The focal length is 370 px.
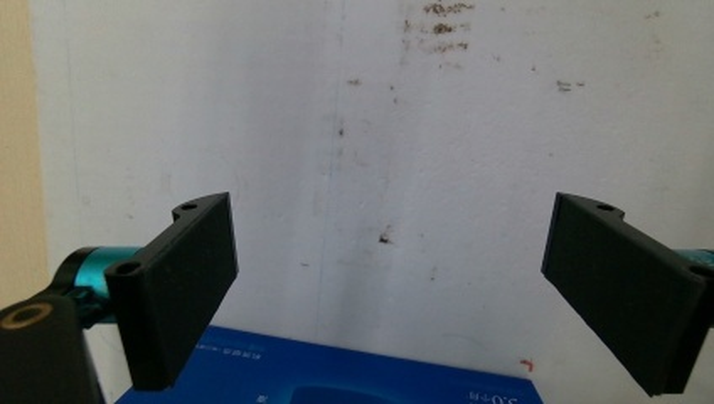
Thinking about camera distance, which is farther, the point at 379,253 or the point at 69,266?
the point at 379,253

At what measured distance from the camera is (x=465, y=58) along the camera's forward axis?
0.217 metres

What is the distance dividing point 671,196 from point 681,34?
9.4cm

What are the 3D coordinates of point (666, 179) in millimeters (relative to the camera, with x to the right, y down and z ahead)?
(190, -14, 223)

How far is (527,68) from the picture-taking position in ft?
0.708

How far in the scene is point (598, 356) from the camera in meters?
0.248

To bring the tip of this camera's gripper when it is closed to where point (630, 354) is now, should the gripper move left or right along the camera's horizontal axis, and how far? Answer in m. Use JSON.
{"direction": "right", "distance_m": 0.047}

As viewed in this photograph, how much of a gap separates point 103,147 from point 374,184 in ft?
0.608

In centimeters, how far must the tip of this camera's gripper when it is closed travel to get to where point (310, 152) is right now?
13.4

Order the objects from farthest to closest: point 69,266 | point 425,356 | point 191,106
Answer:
point 425,356 > point 191,106 > point 69,266

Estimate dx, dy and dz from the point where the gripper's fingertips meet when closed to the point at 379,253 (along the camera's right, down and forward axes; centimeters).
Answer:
(0.5, 2.7, 13.1)

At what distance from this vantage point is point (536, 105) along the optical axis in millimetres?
219

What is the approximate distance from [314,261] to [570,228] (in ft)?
0.589

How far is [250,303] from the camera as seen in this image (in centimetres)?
25.9

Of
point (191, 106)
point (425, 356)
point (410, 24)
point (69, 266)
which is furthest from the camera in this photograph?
point (425, 356)

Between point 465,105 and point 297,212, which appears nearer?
point 465,105

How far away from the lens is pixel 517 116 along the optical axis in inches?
8.72

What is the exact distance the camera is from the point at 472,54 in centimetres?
21.6

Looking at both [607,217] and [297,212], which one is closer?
[607,217]

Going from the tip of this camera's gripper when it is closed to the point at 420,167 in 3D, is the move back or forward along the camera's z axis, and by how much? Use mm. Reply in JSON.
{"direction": "forward", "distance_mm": 118}

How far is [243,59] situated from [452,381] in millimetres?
247

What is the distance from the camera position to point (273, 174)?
240 mm

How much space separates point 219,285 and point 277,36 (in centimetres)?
17.9

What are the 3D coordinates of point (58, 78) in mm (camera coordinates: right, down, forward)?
(-198, -82, 240)

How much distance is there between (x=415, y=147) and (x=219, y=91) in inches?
5.08

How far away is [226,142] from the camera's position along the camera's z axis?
23.8 cm

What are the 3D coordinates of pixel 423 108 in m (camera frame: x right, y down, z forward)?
(0.041, -0.057, 0.224)
